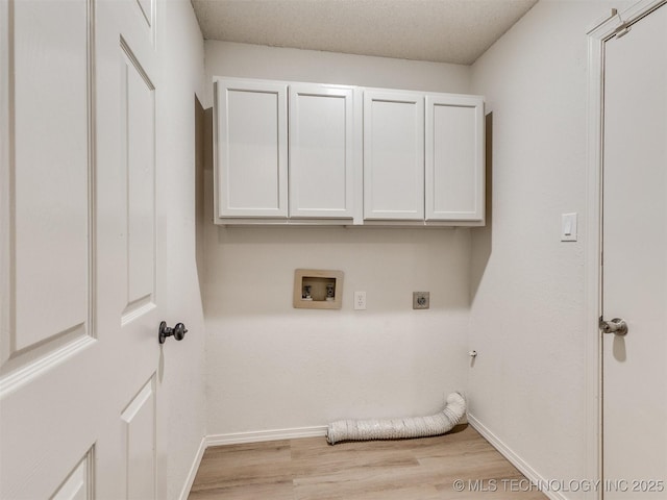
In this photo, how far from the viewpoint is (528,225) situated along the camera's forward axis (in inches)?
68.2

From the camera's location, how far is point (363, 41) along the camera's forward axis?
1994mm

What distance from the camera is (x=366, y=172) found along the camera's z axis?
6.12 ft

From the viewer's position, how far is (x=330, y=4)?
1698mm

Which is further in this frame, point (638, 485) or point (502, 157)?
point (502, 157)

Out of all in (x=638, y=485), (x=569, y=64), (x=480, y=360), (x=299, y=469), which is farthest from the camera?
(x=480, y=360)

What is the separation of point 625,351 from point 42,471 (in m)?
1.73

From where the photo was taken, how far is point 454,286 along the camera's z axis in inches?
89.3

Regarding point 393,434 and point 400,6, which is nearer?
point 400,6

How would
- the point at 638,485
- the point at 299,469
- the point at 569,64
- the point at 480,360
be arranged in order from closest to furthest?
the point at 638,485 < the point at 569,64 < the point at 299,469 < the point at 480,360

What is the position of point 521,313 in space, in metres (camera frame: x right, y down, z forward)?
(1.02, 0.34, 1.79)

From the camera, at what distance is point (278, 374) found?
2094 mm

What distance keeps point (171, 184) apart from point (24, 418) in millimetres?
1081

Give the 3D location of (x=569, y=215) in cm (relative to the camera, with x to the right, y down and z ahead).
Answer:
(106, -16, 149)

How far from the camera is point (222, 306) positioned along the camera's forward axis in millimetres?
2037

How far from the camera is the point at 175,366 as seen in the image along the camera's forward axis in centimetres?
143

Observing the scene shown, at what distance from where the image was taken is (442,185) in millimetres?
1938

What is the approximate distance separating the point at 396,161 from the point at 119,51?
4.75ft

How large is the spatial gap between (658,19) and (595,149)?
1.45 ft

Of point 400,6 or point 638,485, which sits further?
point 400,6

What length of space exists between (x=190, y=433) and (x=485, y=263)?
1943 millimetres

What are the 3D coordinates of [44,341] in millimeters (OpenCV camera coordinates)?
(-410, 129, 469)

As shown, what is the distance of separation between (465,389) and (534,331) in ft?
2.65
